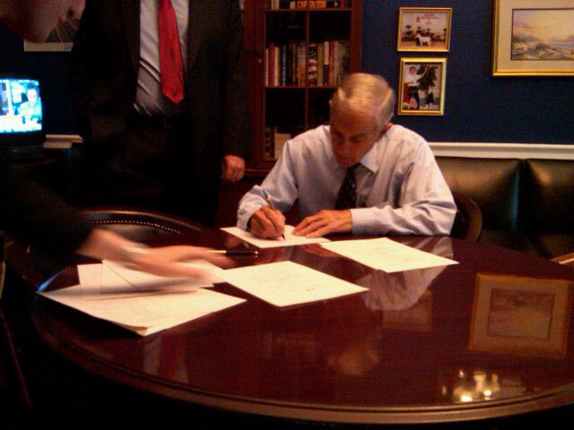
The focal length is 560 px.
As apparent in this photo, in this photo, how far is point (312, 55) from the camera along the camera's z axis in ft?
10.6

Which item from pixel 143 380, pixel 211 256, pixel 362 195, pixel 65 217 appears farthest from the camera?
pixel 362 195

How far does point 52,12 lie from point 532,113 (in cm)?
319

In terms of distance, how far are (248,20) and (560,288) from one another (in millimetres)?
2519

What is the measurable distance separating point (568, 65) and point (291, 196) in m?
2.27

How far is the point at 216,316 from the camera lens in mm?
879

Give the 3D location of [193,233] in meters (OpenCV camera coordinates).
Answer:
(-0.26, 0.05, 1.57)

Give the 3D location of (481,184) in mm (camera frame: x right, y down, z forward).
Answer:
(952, -152, 2758)

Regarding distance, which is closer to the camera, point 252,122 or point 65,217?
point 65,217

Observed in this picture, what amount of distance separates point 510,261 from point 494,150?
2.40 metres

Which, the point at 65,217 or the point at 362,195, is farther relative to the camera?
the point at 362,195

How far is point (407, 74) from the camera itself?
11.4 feet

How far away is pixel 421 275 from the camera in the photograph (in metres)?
1.16

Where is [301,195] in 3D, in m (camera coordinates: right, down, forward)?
(0.05, -0.07, 2.06)

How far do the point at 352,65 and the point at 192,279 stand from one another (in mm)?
2395

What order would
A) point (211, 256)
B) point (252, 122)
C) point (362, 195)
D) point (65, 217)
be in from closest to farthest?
point (65, 217) → point (211, 256) → point (362, 195) → point (252, 122)

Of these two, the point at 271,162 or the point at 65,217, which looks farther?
the point at 271,162

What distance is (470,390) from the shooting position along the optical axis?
0.65m

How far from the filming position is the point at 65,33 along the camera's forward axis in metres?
3.76

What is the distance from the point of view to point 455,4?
11.1 ft

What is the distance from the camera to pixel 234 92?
240 cm

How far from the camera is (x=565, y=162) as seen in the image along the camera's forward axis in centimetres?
285

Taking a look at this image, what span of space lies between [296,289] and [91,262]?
0.52 m
